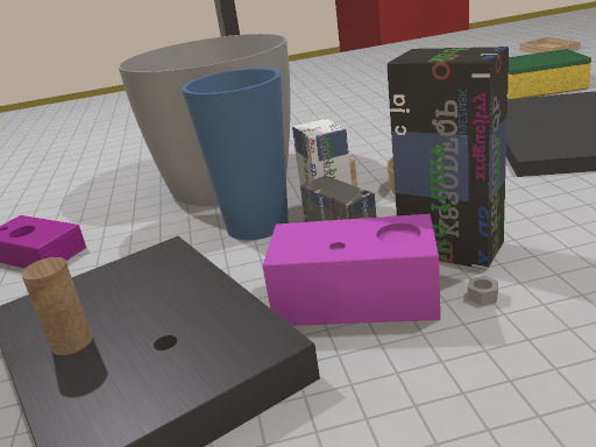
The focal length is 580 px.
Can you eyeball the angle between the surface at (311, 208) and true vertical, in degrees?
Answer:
0
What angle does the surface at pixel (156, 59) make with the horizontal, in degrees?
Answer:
88
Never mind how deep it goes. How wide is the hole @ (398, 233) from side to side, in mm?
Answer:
25
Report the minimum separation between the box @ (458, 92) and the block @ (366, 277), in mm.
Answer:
13
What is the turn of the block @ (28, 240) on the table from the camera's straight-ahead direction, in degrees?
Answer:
57
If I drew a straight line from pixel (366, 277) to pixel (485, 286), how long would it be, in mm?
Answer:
76
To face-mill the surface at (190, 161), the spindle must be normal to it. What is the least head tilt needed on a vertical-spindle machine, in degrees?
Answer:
80
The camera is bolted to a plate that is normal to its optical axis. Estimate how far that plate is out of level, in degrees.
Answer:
64
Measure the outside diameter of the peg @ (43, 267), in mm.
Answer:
21
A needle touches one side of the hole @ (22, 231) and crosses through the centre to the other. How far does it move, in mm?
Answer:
20
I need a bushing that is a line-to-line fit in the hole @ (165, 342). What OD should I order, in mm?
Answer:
12
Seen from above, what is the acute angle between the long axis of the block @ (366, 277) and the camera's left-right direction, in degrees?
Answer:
7
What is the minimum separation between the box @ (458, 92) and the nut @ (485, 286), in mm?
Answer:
19
